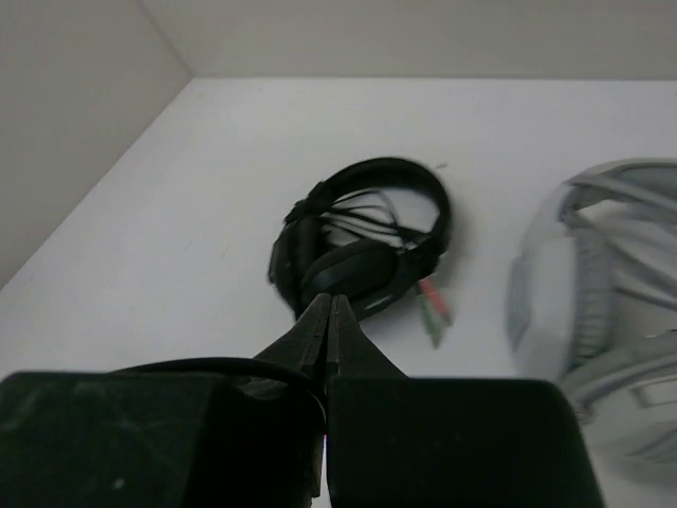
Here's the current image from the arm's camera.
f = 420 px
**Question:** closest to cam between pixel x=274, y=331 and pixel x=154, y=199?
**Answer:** Pixel x=274, y=331.

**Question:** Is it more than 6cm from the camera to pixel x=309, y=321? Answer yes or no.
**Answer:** Yes.

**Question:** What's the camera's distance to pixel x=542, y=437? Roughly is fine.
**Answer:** Roughly 3cm.

